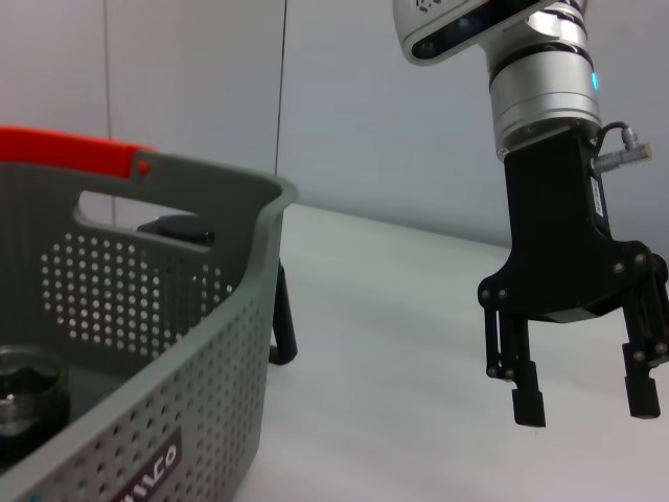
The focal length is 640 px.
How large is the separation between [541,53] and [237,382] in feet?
0.831

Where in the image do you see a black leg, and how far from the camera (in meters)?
(283, 325), 0.499 meters

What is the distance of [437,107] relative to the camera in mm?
861

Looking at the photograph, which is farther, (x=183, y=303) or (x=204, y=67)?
(x=204, y=67)

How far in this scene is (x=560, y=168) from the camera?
34.7 cm

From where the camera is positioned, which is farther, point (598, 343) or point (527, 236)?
point (598, 343)

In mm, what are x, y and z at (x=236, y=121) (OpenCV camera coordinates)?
(-118, -175, 832)

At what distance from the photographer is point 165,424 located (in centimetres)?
27.7

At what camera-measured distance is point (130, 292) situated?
1.537ft

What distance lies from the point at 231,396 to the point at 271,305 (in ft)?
0.206

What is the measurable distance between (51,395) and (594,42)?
0.695m

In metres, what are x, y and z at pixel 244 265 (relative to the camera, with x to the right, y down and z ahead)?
(-0.056, 0.006, 0.427)

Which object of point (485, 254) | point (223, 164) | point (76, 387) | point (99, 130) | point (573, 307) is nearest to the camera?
point (573, 307)

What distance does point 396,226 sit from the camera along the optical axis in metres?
0.905

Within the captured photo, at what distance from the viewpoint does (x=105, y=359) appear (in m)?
0.490

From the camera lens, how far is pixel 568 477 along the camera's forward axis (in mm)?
451

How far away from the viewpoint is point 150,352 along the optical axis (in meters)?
0.479

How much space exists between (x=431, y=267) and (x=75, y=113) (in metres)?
0.432
